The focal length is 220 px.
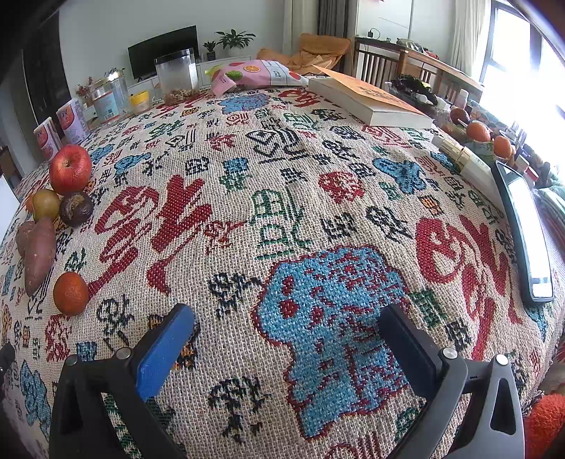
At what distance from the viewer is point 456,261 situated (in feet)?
0.401

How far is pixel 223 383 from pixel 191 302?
49 millimetres

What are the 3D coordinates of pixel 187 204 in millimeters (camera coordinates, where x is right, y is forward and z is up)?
(-75, 161, 20)

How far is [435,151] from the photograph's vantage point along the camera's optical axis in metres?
0.226

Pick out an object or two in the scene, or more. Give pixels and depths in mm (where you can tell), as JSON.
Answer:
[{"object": "orange fruit", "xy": [71, 292]}, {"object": "pink snack bag", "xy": [257, 74], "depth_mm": 344}, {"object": "book", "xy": [371, 101], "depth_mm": 255}, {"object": "phone", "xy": [528, 233]}, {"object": "dark round fruit", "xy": [76, 209]}, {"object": "apple", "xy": [71, 169]}]

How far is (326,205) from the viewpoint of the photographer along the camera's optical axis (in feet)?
0.515

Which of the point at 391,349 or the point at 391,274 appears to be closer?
the point at 391,349

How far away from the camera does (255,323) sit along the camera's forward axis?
0.104 meters

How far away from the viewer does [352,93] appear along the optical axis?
27.9 centimetres

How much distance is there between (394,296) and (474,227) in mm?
123

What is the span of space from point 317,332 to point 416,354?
51mm

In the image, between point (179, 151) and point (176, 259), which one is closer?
point (176, 259)

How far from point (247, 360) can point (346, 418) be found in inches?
2.24

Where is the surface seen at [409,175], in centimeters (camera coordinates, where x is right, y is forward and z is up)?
(12.2, 18.2, 5.4)

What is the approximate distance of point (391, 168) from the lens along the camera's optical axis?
19.3cm

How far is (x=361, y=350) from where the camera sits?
9.3 centimetres

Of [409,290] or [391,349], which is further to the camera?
[409,290]

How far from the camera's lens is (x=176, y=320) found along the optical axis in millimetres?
85
